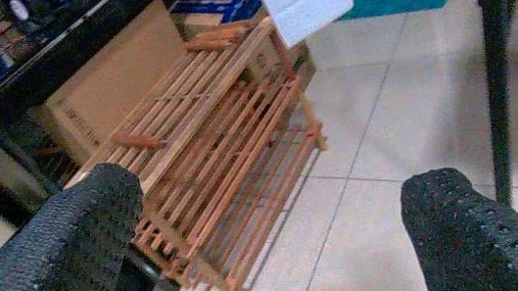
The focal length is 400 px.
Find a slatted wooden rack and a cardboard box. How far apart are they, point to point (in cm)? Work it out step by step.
Slatted wooden rack: at (213, 151), depth ~ 103.1 cm
Cardboard box: at (83, 112), depth ~ 94.5 cm
Gap across the image ~ 31.8 cm
Depth gap = 103.1 - 94.5 = 8.6 cm
Distance = sqrt(gap across the image**2 + depth gap**2) = sqrt(31.8**2 + 8.6**2) = 32.9 cm
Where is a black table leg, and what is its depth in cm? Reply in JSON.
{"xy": [503, 164], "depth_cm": 64.4}
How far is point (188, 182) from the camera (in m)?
1.033
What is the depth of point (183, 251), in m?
0.815
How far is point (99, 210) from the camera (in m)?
0.077
